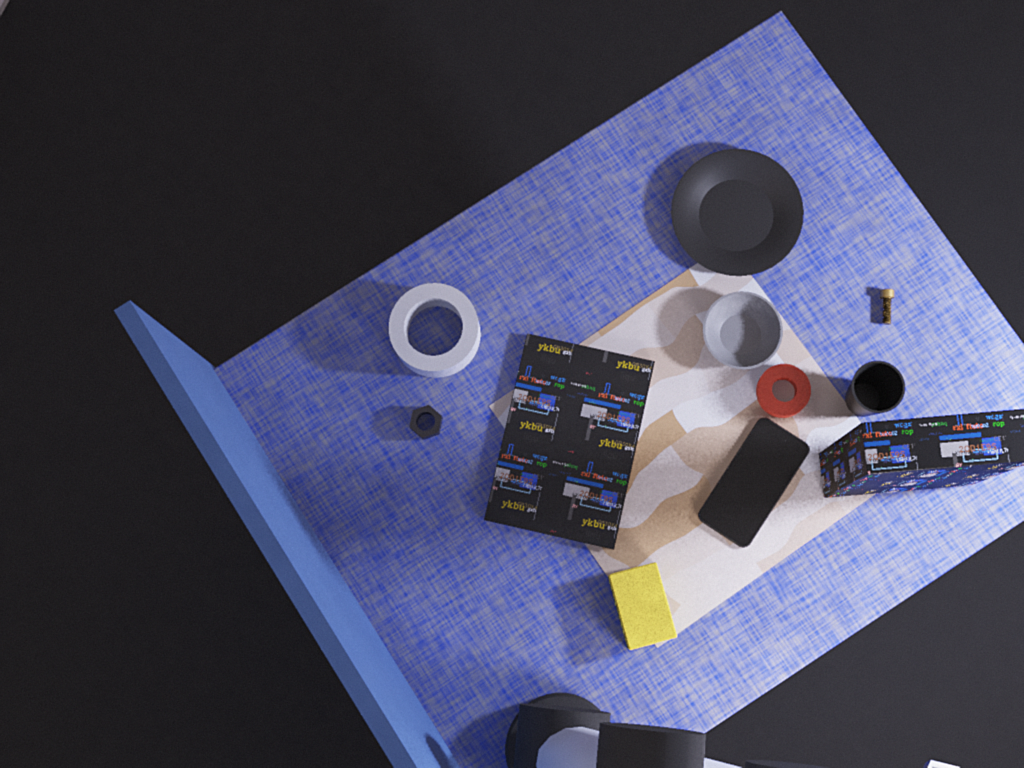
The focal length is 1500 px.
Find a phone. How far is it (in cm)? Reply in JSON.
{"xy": [753, 482], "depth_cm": 192.4}
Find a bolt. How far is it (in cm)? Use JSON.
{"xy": [887, 305], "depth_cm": 195.1}
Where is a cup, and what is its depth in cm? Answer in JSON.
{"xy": [875, 389], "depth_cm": 194.3}
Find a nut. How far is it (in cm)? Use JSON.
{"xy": [421, 412], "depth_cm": 194.2}
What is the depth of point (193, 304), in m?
2.729
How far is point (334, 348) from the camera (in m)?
1.981
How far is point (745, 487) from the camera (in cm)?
192.4
